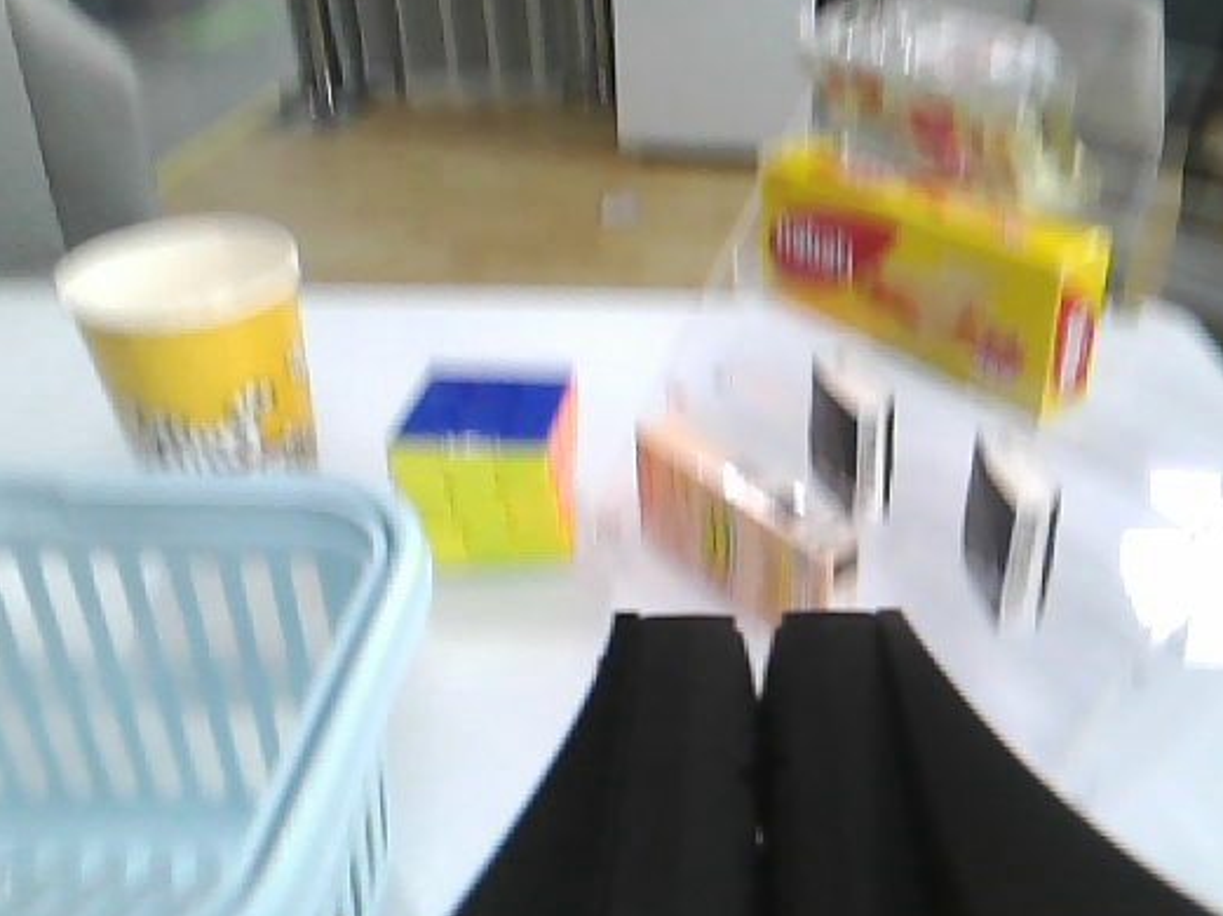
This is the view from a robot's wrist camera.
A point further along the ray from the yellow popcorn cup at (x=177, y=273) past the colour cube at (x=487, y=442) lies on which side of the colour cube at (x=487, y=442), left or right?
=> right
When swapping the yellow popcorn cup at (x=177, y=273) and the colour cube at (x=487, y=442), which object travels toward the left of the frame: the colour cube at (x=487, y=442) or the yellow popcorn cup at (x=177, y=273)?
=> the colour cube
